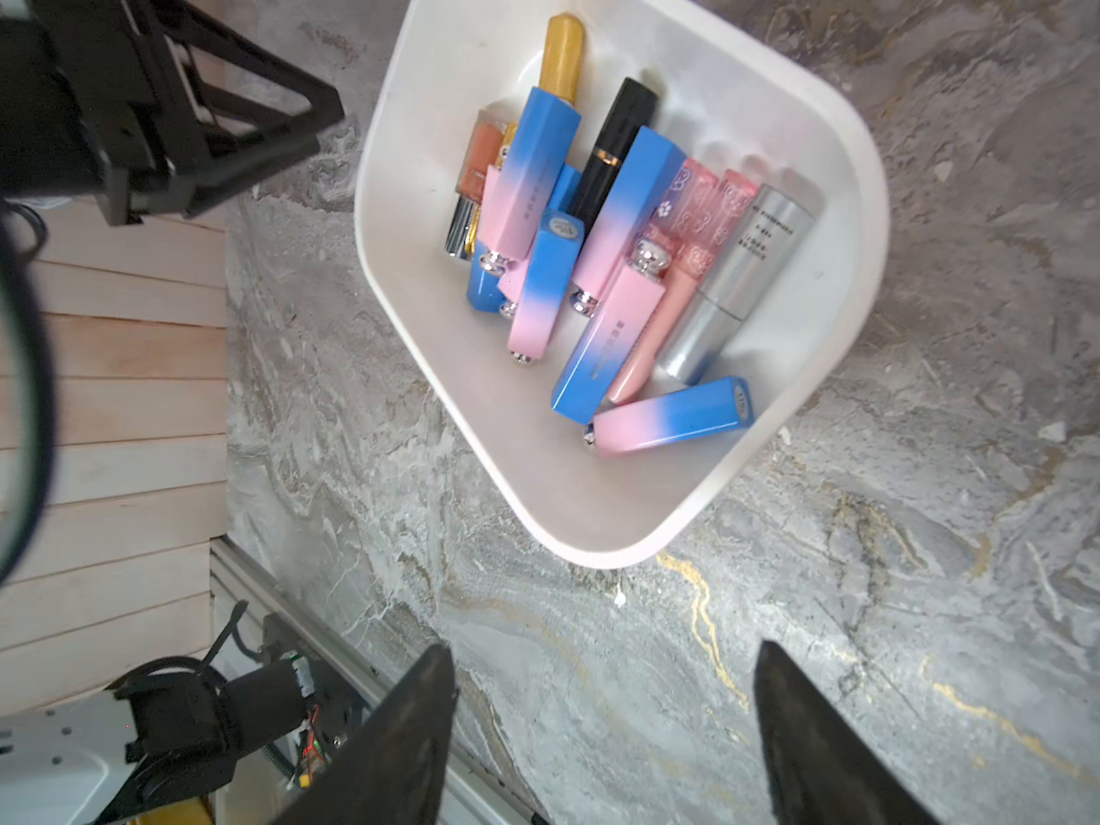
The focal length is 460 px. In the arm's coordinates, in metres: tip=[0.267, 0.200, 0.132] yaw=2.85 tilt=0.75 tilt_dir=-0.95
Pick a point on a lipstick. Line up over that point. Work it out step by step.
Lipstick: at (625, 311)
Where the gripper would land: (785, 532)
Offset right in the image ≈ -0.059 m
Offset up in the image ≈ 0.087 m
Image right, in the arm's axes = (cos(yaw), sin(yaw)) = (cos(2.85), sin(2.85)) = (-0.958, 0.287)
Image up, in the arm's axes = (-sin(yaw), cos(yaw)) = (-0.287, -0.958)
Move = offset right × image right + offset up × image up = -0.059 × (-0.958, 0.287) + 0.087 × (-0.287, -0.958) = (0.032, -0.100) m
Goal = tip + move = (0.267, 0.200) + (0.032, -0.100) = (0.299, 0.100) m
Distance to move = √(0.032² + (-0.100)²) = 0.105 m
Lined up before moving (within 0.02 m)? 0.105 ≥ 0.02, so no
